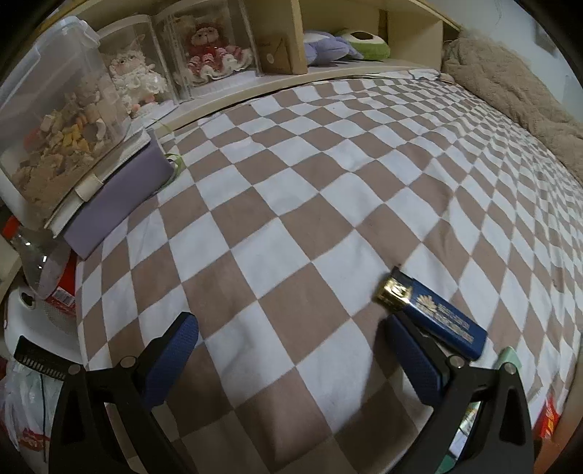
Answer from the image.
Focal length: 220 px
Seen from the camera, the point at (x=402, y=158) lies at a depth of 18.7 cm.
Between the point at (x=263, y=397) and the point at (x=453, y=136), the one more in the foreground is the point at (x=263, y=397).
Comparing the point at (x=165, y=235) and the point at (x=377, y=404), the more distant object is the point at (x=165, y=235).
Along the camera's viewing axis, the point at (x=231, y=323) is 11.1 cm out.
Measured from the camera, the point at (x=98, y=287) is 13.3 cm away.
A straight line from the point at (x=98, y=287) to the point at (x=377, y=404) would be 21.0 cm long.
As the crow flies, the point at (x=453, y=136) to the point at (x=263, y=397) is 37.1 cm.
